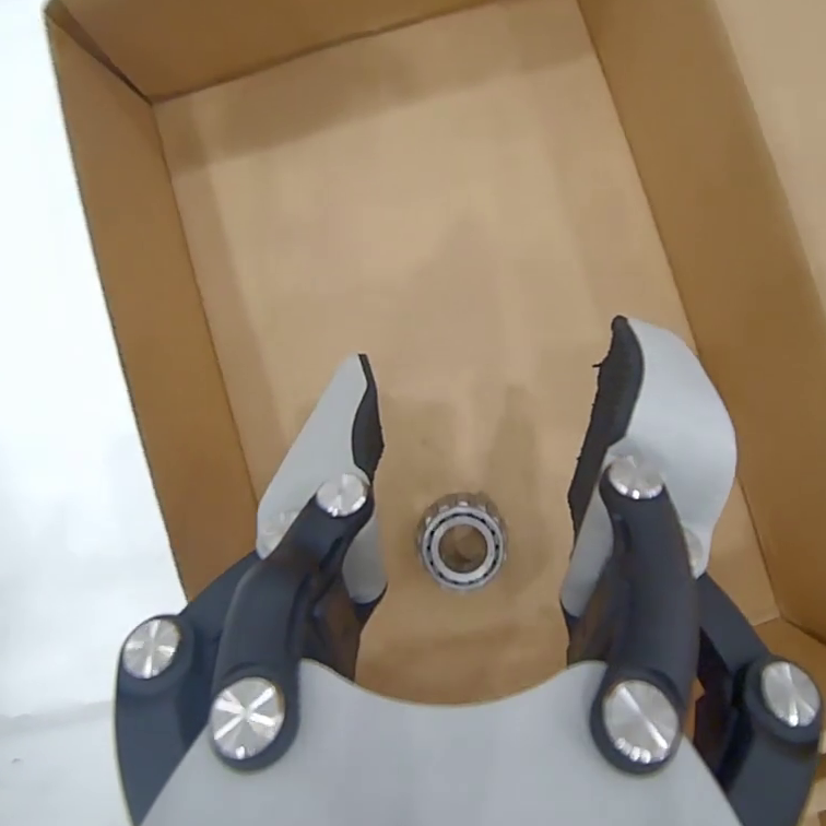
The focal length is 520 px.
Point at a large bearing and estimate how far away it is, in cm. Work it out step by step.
Pixel: (463, 527)
Edges: (461, 494), (461, 590)
Size in the image = 590 − 494 = 96 px
Physical size ≈ 3.8 cm
Depth = focal length × physical size / size in the image = 520 × 3.8 / 96 = 20.6 cm
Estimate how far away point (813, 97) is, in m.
0.16
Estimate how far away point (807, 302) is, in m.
0.17
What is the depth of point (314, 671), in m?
0.06
